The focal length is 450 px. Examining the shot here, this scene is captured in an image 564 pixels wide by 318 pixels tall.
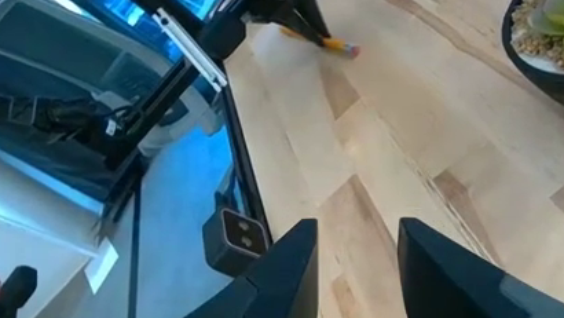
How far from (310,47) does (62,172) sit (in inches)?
123.14

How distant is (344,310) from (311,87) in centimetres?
24.7

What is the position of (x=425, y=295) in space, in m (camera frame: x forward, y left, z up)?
(0.084, -0.028, -0.026)

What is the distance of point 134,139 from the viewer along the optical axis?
0.80 meters

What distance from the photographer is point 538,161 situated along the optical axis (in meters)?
0.24

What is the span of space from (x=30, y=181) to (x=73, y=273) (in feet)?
2.27

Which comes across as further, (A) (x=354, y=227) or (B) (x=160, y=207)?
(B) (x=160, y=207)

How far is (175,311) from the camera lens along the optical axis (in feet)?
6.74

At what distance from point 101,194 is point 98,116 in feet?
9.20

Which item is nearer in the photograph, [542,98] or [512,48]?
[512,48]

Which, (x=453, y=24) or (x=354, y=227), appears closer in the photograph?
(x=354, y=227)

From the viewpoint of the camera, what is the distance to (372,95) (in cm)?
38.5

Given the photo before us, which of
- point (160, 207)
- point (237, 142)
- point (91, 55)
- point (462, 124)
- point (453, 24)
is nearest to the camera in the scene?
point (462, 124)

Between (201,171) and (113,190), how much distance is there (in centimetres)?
112.6

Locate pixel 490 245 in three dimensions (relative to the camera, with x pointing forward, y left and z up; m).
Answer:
(0.240, -0.117, -0.049)

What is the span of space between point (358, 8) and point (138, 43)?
1266mm

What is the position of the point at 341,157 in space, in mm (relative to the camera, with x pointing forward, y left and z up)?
(373, -51, 1)

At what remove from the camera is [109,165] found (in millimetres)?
803

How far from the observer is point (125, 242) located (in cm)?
289.2

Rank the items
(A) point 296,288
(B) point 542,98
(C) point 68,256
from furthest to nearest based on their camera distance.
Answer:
(C) point 68,256 → (B) point 542,98 → (A) point 296,288

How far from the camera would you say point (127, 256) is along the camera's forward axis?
276.0 centimetres

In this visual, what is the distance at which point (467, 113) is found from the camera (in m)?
0.30

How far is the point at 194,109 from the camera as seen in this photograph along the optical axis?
1.40 meters
